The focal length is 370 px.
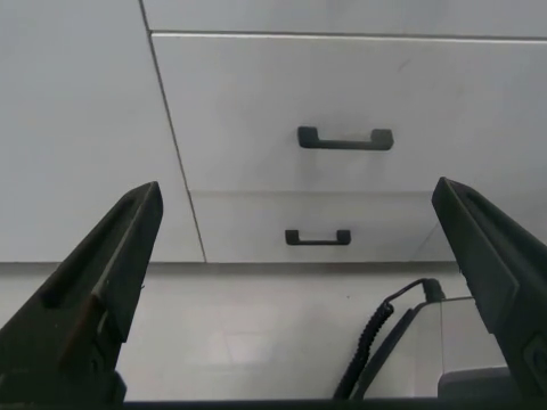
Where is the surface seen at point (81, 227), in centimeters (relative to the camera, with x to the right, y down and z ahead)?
(-29.2, 3.3, 55.7)

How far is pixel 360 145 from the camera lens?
402 mm

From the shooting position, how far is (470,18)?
1.034ft

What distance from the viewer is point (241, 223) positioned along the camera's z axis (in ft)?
1.819

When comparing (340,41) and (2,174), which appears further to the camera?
(2,174)

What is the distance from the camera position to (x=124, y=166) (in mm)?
453

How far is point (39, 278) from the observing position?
717 mm

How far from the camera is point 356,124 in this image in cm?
40.5

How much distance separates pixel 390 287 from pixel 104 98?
601 mm

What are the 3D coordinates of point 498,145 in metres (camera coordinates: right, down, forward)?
(0.263, -0.070, 0.435)

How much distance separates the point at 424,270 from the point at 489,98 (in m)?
0.457

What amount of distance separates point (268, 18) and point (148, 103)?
5.92 inches

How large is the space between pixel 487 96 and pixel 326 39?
0.182 m

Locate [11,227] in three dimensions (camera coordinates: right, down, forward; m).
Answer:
(-0.399, 0.034, 0.557)

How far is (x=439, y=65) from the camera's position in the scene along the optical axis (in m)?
0.349

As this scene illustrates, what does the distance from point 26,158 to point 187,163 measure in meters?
0.193

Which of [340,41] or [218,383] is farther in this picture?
[218,383]

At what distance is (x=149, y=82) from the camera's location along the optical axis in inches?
14.21

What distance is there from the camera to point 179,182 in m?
0.479

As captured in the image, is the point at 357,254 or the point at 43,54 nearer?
the point at 43,54

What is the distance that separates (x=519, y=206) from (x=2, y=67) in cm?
65.0
